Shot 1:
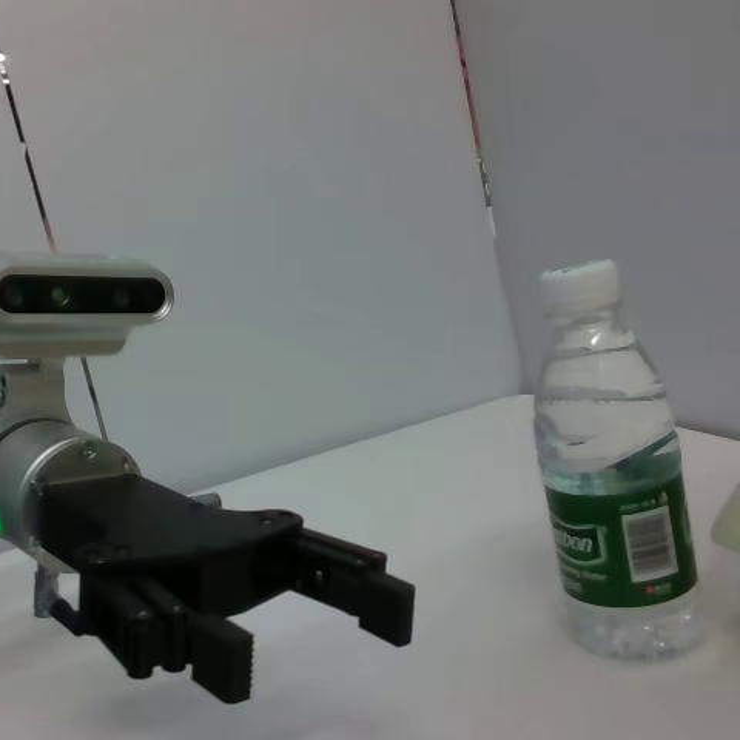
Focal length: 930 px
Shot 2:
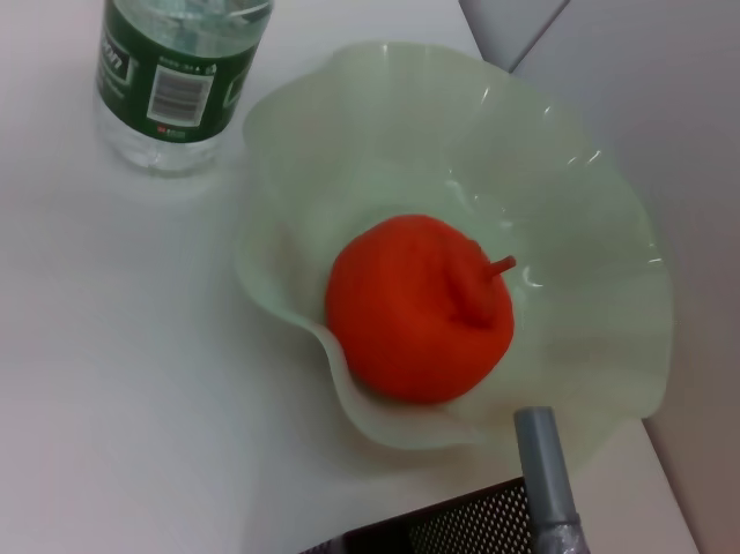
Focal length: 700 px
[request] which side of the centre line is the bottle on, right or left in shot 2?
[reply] left
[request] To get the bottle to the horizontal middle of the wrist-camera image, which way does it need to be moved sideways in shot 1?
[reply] left
